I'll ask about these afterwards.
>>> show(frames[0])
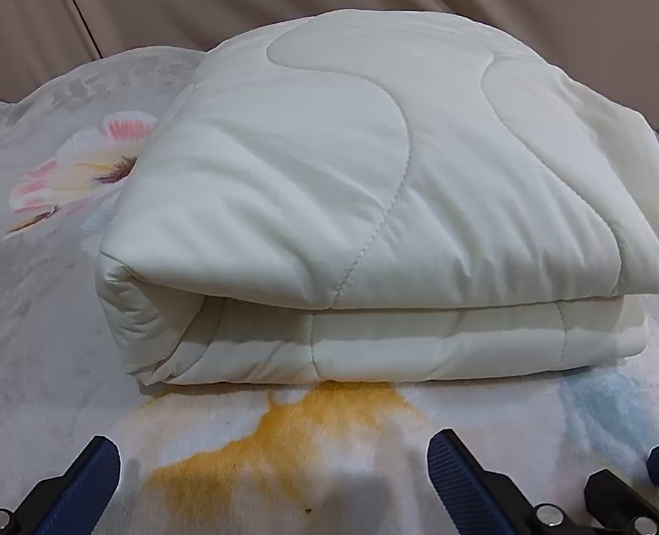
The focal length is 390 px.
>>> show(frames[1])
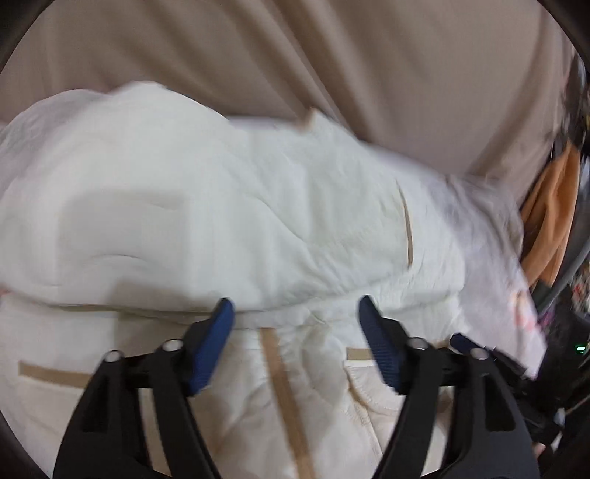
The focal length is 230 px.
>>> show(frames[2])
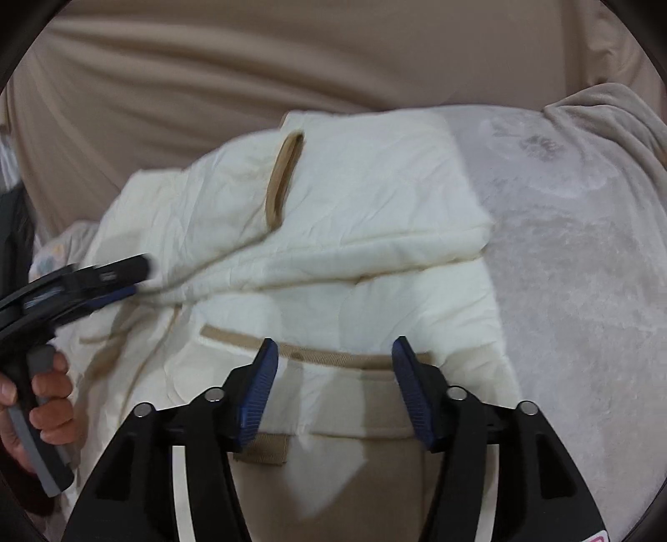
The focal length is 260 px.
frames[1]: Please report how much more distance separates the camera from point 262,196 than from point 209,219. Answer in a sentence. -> How much farther point 262,196 is than point 209,219 from the camera: 3.4 cm.
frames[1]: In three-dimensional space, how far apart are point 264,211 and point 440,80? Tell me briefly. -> Straight-line distance, point 264,211 to point 440,80: 42.9 cm.
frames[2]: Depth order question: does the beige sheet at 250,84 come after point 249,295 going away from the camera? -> yes
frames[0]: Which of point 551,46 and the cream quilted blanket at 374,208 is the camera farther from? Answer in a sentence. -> Ranking point 551,46 and the cream quilted blanket at 374,208 by depth, the farther comes out as point 551,46.
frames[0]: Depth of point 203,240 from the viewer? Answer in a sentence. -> Relative to the camera, point 203,240 sits at a depth of 11.3 cm.
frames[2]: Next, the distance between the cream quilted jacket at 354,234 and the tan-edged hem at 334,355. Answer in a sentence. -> From the cream quilted jacket at 354,234 to the tan-edged hem at 334,355 it is 7.7 cm.
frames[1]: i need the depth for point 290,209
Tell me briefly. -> From the lens, point 290,209 is about 23.2 cm away.
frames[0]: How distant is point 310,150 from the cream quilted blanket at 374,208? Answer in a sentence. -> The distance separating the cream quilted blanket at 374,208 and point 310,150 is roughly 2.8 cm.
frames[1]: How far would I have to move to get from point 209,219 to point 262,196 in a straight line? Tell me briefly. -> The estimated distance from point 262,196 to point 209,219 is 6.1 cm.
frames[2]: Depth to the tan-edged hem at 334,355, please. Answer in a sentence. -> The tan-edged hem at 334,355 appears at a camera distance of 14.9 cm.
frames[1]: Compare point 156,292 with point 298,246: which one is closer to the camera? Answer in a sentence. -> From the camera's viewpoint, the closer of point 156,292 and point 298,246 is point 156,292.
